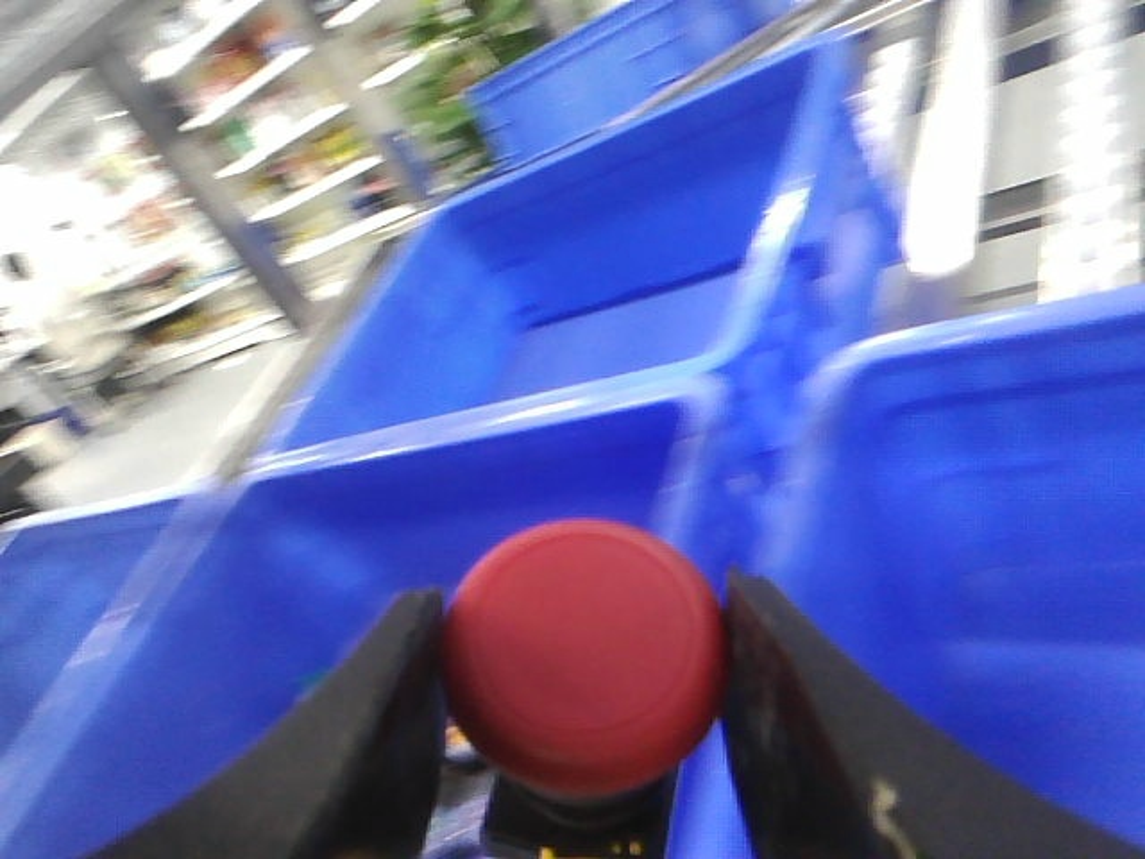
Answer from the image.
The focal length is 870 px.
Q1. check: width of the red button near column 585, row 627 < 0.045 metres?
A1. Yep.

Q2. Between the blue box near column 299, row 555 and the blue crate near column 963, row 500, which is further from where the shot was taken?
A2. The blue box.

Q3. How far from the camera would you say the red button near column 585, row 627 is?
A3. 4.0 inches.

